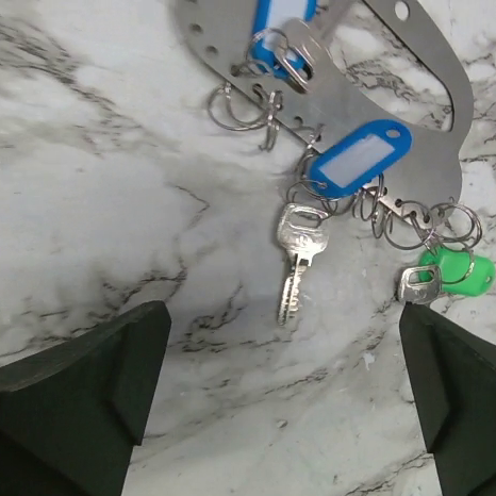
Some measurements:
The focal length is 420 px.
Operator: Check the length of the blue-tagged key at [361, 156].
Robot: 48mm
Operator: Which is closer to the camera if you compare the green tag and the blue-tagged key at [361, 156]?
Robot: the blue-tagged key
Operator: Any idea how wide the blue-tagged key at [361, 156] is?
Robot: 20mm
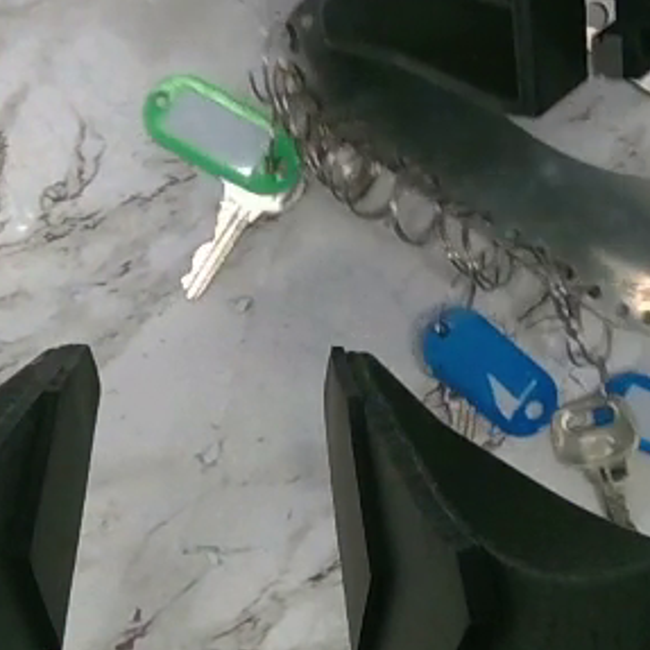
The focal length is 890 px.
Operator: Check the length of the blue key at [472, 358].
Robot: 47mm
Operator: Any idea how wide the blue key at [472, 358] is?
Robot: 22mm
